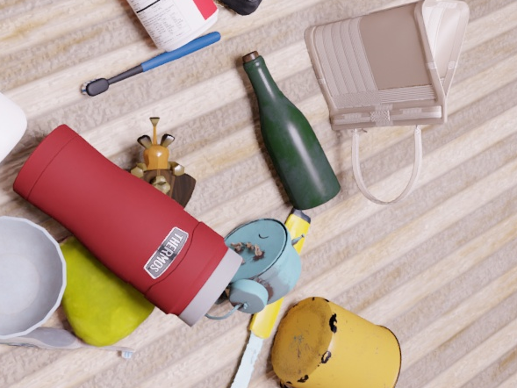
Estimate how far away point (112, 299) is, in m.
0.726
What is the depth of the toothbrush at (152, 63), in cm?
80.3
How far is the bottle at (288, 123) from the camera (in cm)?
84.9
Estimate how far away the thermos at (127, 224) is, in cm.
72.4
